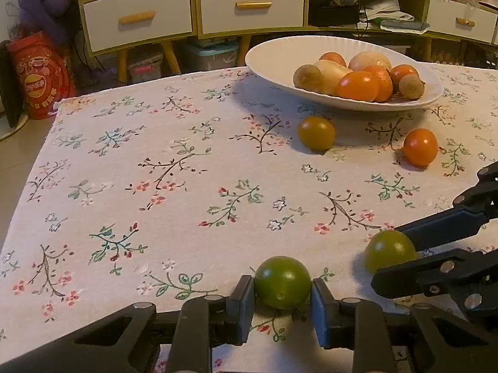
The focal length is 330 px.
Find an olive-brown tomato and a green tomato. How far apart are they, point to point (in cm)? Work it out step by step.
Olive-brown tomato: at (317, 133), depth ~ 25.5 cm
Green tomato: at (283, 281), depth ~ 14.9 cm
Offset across the image ~ 9.9 cm
Depth offset = 25.5 - 14.9 = 10.6 cm
Straight-line distance = sqrt(offset across the image**2 + depth offset**2) = sqrt(9.9**2 + 10.6**2) = 14.5 cm
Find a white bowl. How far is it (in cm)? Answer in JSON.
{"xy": [274, 60], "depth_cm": 34.0}
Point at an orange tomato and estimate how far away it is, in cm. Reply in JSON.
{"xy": [420, 147], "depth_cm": 24.6}
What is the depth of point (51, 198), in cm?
21.1
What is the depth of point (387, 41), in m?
1.17
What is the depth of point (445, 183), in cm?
24.3
